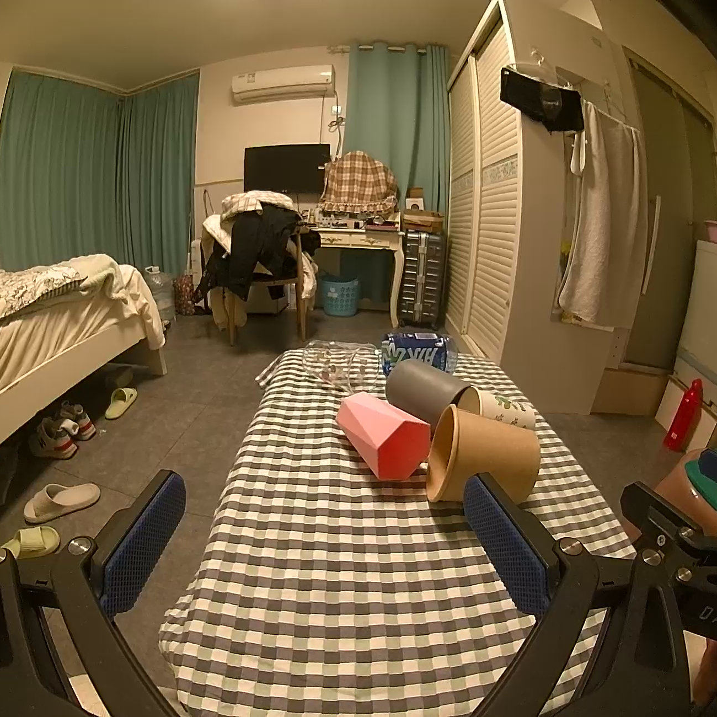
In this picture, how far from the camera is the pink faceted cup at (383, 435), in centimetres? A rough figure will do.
30 cm
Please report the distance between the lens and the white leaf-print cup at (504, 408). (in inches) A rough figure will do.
13 in
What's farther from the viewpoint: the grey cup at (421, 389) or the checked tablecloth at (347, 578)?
the grey cup
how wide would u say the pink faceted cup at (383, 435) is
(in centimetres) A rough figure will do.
6 cm
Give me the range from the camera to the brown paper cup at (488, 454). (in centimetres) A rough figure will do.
25 cm
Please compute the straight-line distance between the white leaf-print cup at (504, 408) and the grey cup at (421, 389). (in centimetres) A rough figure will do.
10 cm
